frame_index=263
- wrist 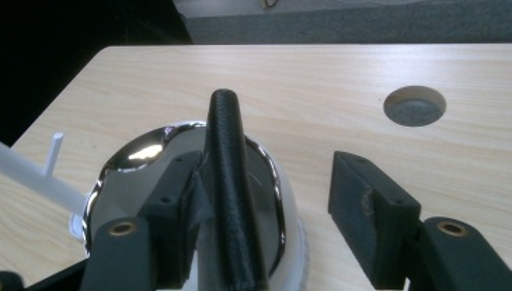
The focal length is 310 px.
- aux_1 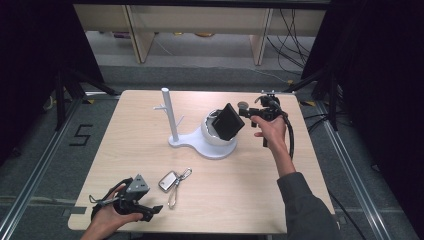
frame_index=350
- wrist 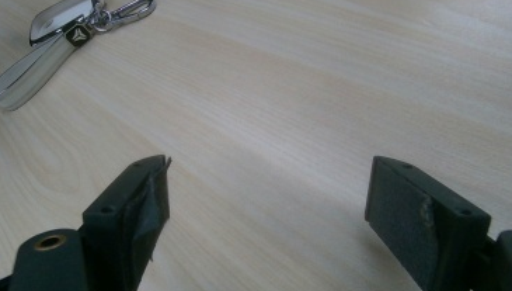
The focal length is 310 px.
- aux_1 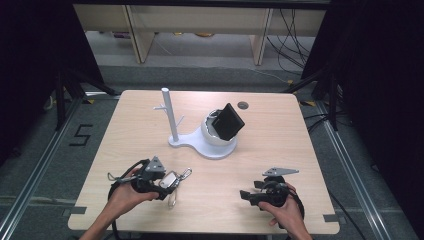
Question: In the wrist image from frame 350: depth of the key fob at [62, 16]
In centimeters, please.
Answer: Looks like 24.9 centimetres.

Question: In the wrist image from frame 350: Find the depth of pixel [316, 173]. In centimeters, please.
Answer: It's roughly 13.8 centimetres from the lens.

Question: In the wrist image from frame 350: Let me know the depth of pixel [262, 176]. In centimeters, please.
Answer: 14.5 centimetres or so.

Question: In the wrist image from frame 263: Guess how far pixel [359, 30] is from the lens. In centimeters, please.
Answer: The depth is 142.8 centimetres.

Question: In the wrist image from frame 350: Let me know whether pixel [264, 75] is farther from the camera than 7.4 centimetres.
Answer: yes

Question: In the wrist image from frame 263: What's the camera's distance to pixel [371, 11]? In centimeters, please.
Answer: That's 146.9 centimetres.

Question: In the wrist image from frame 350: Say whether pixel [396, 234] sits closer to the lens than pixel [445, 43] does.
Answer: yes

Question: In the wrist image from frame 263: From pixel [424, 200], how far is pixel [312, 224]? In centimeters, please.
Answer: Somewhere around 8.5 centimetres.

